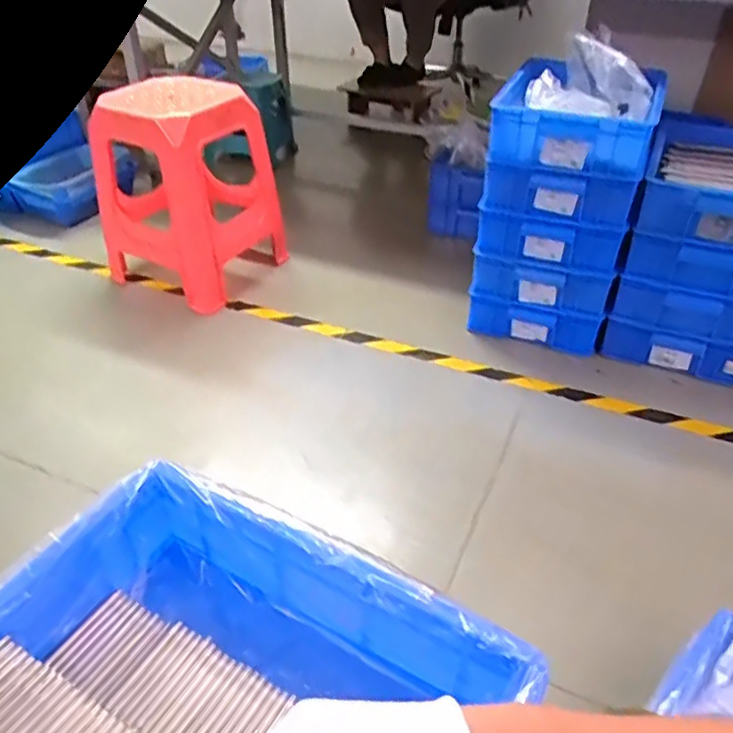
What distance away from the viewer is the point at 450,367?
1401 millimetres

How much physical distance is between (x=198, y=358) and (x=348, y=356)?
1.077ft

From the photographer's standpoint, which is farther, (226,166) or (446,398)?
(226,166)

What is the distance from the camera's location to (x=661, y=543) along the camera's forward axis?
1.185 meters

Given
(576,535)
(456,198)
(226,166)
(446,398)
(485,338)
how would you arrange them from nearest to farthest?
(576,535)
(446,398)
(485,338)
(456,198)
(226,166)

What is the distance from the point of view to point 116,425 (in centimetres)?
133.3

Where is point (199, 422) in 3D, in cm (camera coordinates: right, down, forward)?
(-34.6, 11.7, 134.1)

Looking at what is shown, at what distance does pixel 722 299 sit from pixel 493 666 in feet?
3.372

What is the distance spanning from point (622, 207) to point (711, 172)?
30.3 centimetres

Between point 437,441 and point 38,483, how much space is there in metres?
0.733

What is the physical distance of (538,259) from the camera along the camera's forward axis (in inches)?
51.61

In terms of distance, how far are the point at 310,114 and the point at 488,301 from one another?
46.51 inches

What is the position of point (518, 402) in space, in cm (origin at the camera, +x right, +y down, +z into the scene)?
(30.7, 7.3, 131.0)

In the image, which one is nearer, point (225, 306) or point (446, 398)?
point (446, 398)

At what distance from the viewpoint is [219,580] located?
642 mm

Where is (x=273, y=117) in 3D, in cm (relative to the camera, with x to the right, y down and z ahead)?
(-30.8, -82.4, 214.6)

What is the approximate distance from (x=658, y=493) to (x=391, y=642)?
0.812m

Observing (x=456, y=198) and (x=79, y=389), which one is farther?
(x=456, y=198)

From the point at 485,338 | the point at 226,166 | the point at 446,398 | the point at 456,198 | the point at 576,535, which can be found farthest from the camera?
the point at 226,166

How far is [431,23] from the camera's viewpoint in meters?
2.043

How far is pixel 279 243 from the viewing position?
1655 millimetres

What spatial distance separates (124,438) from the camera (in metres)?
1.316

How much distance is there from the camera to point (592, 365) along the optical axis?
1.388 metres
